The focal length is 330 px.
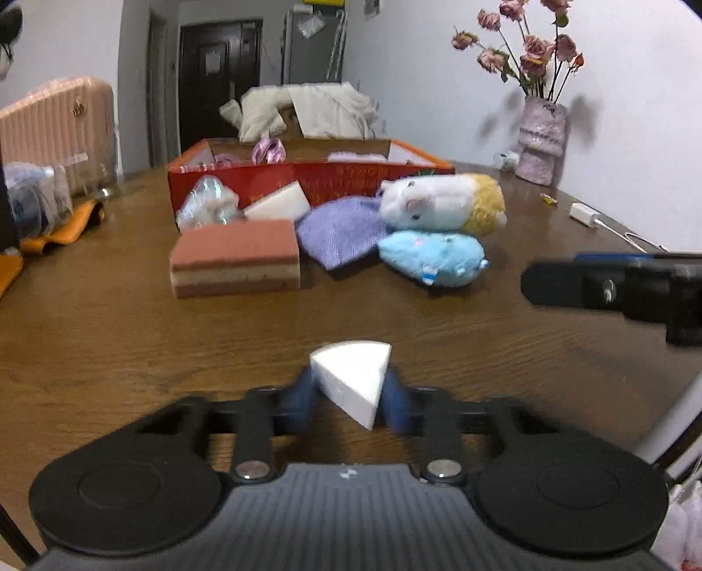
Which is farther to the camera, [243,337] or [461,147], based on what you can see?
[461,147]

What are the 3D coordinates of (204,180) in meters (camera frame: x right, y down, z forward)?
(-0.138, -0.108, 0.278)

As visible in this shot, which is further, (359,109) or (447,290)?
(359,109)

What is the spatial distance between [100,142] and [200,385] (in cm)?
58.5

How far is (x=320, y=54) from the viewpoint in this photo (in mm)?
2465

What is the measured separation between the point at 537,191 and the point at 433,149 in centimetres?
87.8

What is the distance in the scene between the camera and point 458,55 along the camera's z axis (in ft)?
3.477

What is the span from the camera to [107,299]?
8.56 inches

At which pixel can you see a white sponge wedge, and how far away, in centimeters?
(353, 380), 14.5 centimeters

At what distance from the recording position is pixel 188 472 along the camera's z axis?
0.173ft

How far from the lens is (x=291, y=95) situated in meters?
1.086

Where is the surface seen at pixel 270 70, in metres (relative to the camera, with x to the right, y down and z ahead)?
(-1.112, -3.118, 3.740)

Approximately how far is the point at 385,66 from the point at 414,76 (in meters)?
0.462

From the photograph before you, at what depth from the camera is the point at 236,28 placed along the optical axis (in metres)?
3.229

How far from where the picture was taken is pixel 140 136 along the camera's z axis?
250.9cm

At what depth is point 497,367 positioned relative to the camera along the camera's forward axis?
0.190 m

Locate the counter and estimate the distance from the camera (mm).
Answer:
(132,334), 190 mm

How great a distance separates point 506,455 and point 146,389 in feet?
0.585

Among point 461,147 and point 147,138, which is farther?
point 147,138
